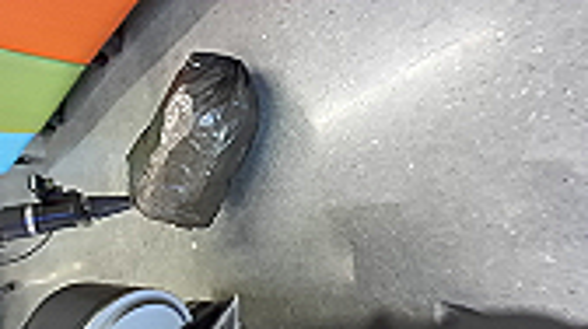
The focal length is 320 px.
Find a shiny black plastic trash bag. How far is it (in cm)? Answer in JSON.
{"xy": [197, 145], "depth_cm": 58.9}
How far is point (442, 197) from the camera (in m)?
0.501
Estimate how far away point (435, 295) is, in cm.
50.4
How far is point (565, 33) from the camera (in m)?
0.413
